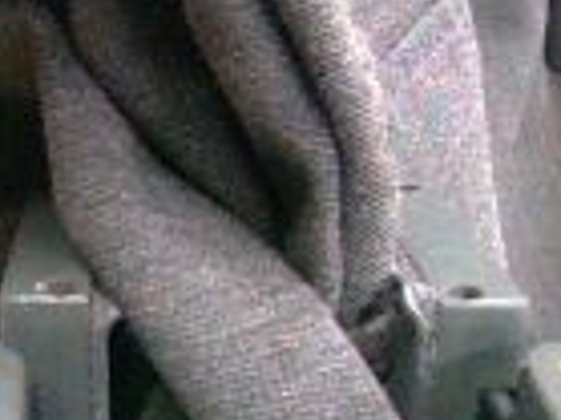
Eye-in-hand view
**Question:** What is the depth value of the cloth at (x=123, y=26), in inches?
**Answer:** The cloth at (x=123, y=26) sits about 3.5 in away.

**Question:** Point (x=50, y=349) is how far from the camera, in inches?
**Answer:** It's 3.2 in away.

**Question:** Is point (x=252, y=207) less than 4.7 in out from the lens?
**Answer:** yes

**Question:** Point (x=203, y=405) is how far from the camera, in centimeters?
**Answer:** 8.0 cm.

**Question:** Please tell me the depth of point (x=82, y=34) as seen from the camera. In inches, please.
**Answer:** Maybe 3.5 in.

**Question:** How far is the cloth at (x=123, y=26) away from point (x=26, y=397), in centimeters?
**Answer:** It's about 4.0 cm.

